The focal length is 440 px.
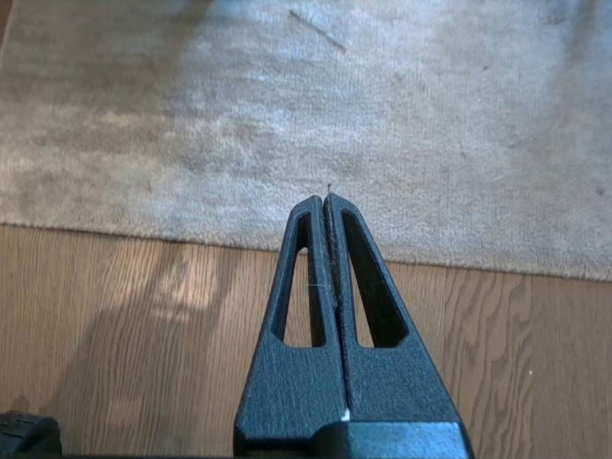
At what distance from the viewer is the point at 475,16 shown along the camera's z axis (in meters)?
0.72

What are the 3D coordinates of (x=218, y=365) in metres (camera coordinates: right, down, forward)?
(-0.124, 0.192, 0.612)

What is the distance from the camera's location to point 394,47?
2.308ft

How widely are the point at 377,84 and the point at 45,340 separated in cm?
62.9

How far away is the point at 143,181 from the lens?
65.0 centimetres

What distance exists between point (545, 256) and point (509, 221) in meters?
0.07

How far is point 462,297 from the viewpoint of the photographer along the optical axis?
0.63 m

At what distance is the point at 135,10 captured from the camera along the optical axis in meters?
0.70

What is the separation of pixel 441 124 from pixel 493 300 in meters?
0.27

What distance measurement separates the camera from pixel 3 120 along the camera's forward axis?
664mm

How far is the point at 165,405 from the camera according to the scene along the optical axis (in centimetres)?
60.0

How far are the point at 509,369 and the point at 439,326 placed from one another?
0.11 metres

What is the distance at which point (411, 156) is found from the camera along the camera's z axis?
66.8 cm

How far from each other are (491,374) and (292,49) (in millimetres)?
571

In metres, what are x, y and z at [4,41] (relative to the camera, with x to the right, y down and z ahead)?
(-0.495, -0.308, 0.691)

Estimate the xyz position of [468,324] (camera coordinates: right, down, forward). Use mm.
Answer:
(230, 135, 627)

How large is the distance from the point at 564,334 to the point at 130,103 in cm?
73.2

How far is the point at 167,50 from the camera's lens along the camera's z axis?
0.69 metres
